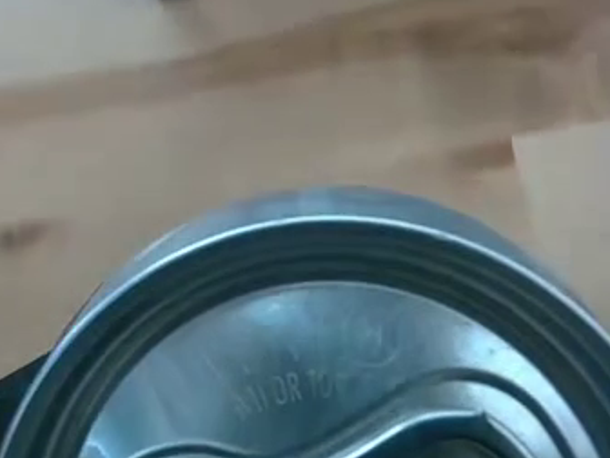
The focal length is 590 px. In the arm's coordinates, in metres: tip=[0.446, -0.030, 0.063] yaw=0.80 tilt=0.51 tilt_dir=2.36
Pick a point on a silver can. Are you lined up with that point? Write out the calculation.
Silver can: pixel (334, 398)
Going straight down, the gripper lands at: (333, 342)
Offset right in the picture ≈ -0.005 m
Offset up in the picture ≈ -0.005 m
Picture right, in the arm's axes = (cos(yaw), sin(yaw)) = (cos(0.80), sin(0.80)) = (0.697, 0.717)
Picture up, in the arm's axes = (-sin(yaw), cos(yaw)) = (-0.717, 0.697)
Move = offset right × picture right + offset up × picture up = -0.005 × (0.697, 0.717) + (-0.005) × (-0.717, 0.697) = (0.000, -0.007) m
Goal = tip + move = (0.446, -0.030) + (0.000, -0.007) = (0.446, -0.037) m
Length of the move = √(0.000² + (-0.007)²) = 0.007 m
Lined up (within 0.02 m)? 0.007 < 0.02, so yes
